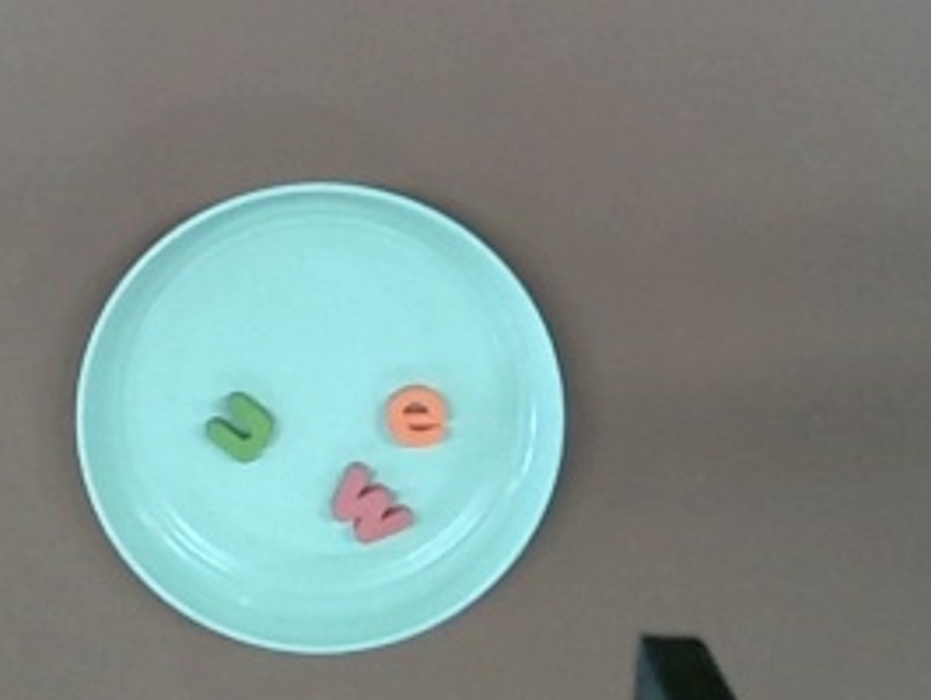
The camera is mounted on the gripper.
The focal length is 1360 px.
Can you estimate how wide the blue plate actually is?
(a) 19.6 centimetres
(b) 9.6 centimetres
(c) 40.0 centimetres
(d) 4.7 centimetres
(a) 19.6 centimetres
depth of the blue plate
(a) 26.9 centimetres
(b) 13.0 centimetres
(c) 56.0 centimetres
(c) 56.0 centimetres
